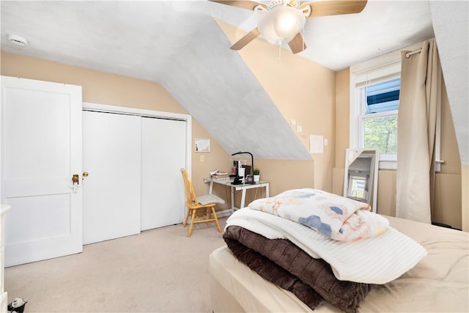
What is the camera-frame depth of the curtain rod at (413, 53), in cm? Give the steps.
Edge pixels: (405, 56), (421, 49)
True size parallel to the image plane: about 19.1 cm
Size in pixels = sqrt((421 - 405)^2 + (56 - 49)^2) = 17 px
Focal length: about 210 px
Depth = focal length * true size / size in pixels = 210 * 19.1 / 17 = 235.9 cm
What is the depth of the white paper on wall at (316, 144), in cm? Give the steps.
Edge pixels: (316, 134), (316, 153)
True size parallel to the image plane: about 25.9 cm
Size in pixels = 153 - 134 = 19 px
Depth = focal length * true size / size in pixels = 210 * 25.9 / 19 = 286.3 cm
